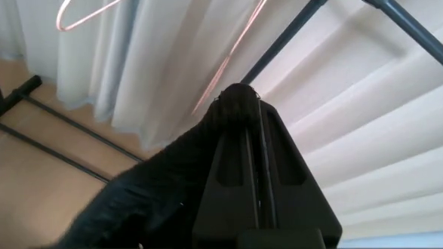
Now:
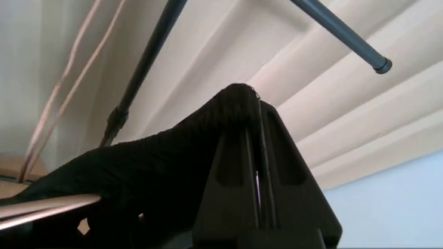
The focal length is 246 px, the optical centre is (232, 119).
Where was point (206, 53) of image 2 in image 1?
[300, 69]
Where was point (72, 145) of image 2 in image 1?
[165, 134]
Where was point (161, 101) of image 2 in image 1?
hidden
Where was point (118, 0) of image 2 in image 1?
[239, 19]
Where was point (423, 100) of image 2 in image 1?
out of view
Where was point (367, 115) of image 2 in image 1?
out of view
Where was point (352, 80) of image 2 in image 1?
out of view
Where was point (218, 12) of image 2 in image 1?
[319, 35]
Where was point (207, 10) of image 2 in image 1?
[311, 32]
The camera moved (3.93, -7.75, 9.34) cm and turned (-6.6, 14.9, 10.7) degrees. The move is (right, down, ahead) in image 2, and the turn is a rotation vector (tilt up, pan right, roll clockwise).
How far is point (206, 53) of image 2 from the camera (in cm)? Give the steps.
Match in image 1: (300, 69)
Lens distortion: small
Without the rotation = (300, 69) rotated by (6.6, -14.9, -10.7) degrees = (223, 35)
Disparity in y = 35 - 53 = -18 px
Pixels from centre = 35 - 119 = -84 px
Depth = (focal length * move down - pixels from centre * move ahead) / disparity = (246 * (-7.75) - (-84) * 9.34) / (-18) = (-1906.5 - (-784.56)) / (-18) = -1121.94 / (-18) = 62.3 cm
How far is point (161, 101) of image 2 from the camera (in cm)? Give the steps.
Match in image 1: hidden, so can't triangulate
Estimated depth ≈ 81.1 cm
